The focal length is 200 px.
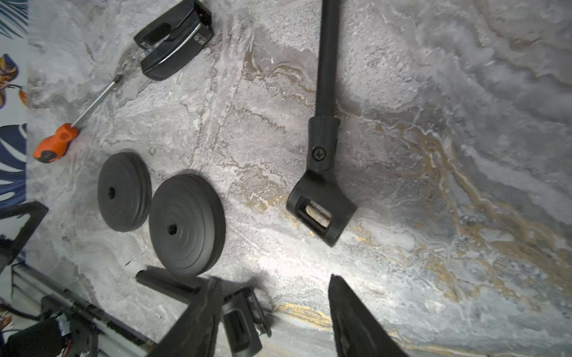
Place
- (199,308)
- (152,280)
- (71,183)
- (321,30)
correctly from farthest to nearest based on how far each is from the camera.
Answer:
(71,183) > (152,280) > (321,30) > (199,308)

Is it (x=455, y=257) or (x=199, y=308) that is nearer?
(x=199, y=308)

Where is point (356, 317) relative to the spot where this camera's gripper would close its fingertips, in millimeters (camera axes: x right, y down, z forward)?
(26, -6, -27)

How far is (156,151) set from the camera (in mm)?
279

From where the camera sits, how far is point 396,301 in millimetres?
156

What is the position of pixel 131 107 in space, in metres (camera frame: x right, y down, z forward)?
(-0.222, -0.096, 0.304)

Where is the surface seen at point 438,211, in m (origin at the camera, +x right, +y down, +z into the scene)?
(0.118, 0.025, 0.145)

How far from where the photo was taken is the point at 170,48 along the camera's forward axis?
229 mm

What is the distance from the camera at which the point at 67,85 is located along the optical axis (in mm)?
392

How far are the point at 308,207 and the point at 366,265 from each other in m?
0.07

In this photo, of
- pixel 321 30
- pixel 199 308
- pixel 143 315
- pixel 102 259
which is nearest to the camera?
pixel 199 308

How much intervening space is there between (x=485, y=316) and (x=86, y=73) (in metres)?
0.59

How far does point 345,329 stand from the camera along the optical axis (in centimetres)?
7.8

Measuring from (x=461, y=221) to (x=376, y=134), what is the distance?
0.08 m

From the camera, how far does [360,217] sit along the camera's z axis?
16.8 centimetres

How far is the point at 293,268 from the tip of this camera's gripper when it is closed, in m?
0.10

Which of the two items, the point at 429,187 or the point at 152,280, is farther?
the point at 152,280

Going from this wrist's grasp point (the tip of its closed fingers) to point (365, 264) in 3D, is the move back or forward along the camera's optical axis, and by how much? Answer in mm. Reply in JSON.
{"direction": "forward", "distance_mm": 71}

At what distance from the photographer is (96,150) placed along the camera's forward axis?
346mm

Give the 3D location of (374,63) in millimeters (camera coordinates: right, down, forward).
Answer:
(80, -85, 164)

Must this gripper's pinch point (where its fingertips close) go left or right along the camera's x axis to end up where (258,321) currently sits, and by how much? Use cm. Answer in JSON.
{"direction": "left", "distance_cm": 2.0}

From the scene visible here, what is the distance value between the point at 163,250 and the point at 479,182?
1.022 ft

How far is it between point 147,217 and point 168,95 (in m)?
0.16

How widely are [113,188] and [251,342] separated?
10.89 inches

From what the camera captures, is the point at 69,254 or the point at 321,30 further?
the point at 69,254

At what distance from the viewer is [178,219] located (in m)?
0.23

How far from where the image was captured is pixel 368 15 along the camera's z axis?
0.17 metres
